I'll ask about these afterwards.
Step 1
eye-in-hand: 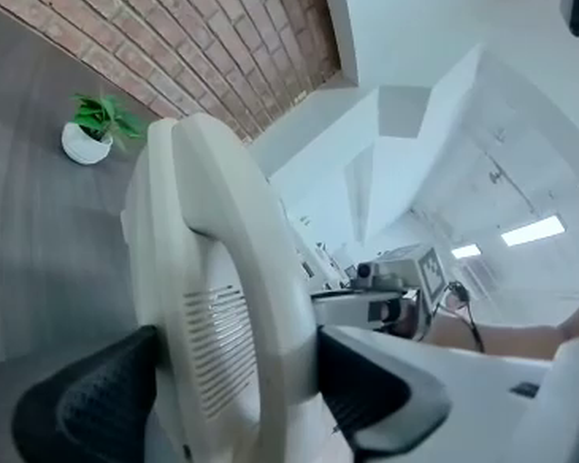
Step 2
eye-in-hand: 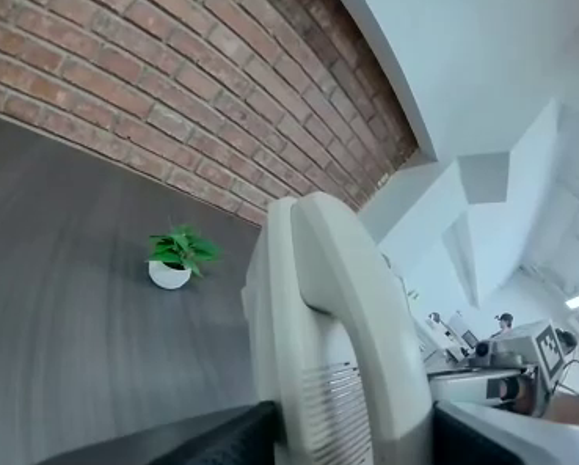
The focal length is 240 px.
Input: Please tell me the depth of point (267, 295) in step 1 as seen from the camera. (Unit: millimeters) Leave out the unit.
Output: 93
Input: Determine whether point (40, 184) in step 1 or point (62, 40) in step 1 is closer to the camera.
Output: point (40, 184) in step 1
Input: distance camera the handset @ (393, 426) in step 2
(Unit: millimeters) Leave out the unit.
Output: 63
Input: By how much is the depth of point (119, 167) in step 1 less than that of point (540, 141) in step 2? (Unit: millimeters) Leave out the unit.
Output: 432
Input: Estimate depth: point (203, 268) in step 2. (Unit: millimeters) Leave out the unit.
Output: 456
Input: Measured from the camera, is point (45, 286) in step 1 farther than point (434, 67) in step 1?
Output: no
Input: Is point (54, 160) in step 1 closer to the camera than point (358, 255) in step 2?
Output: no
